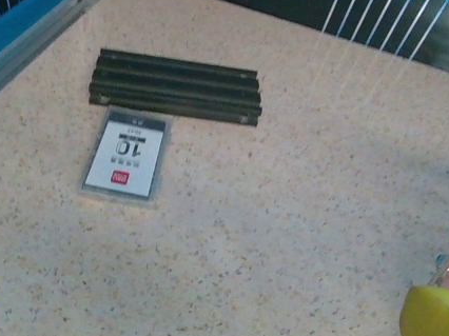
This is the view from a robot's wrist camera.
am I lined up on the small white card at (x=127, y=157) to within 40 mm
No.

How much do the fingers need to go left or right to get in line with the black ridged bar at (x=175, y=87)? Give it in mm. Roughly is fine.
18 mm to the left.

Along the approach direction, how far must the gripper still advance to reach the small white card at (x=127, y=157)? Give it in mm. Roughly is fine.
208 mm.

